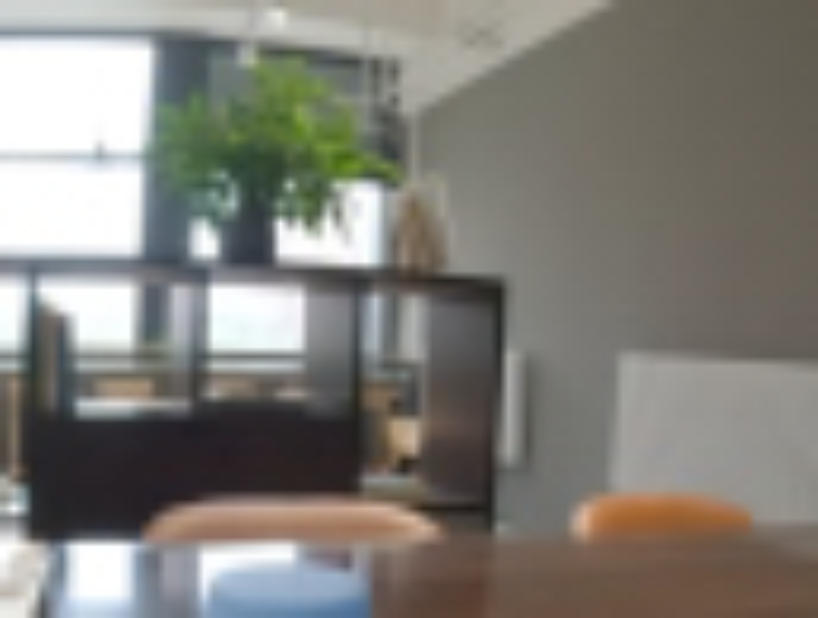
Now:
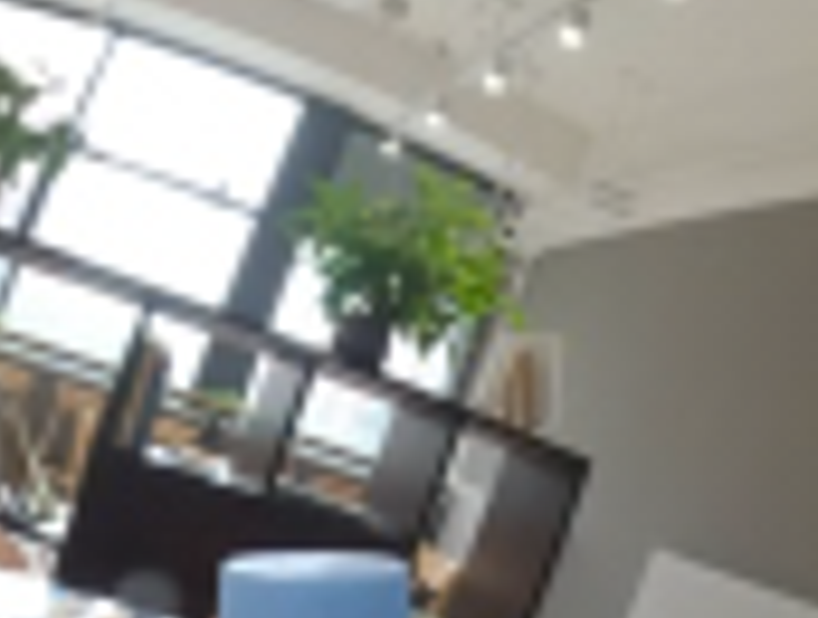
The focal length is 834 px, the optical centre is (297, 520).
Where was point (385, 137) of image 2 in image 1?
[239, 48]
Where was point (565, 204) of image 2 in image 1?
[436, 55]
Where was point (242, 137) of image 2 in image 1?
[108, 94]
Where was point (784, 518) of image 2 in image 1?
[732, 287]
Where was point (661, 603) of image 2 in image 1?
[642, 404]
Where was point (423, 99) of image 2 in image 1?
[262, 1]
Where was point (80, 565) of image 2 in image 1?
[41, 531]
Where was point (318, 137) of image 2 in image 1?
[177, 70]
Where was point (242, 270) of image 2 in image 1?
[147, 217]
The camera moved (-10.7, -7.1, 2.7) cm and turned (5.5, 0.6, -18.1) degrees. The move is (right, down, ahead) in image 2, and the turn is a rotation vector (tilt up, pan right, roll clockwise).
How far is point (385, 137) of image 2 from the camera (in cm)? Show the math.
Match in image 1: (239, 48)
Lens distortion: too large to triangulate
Estimated depth: about 616.7 cm
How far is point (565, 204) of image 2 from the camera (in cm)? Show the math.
Match in image 1: (436, 55)
Lens distortion: too large to triangulate
Estimated depth: about 604.8 cm
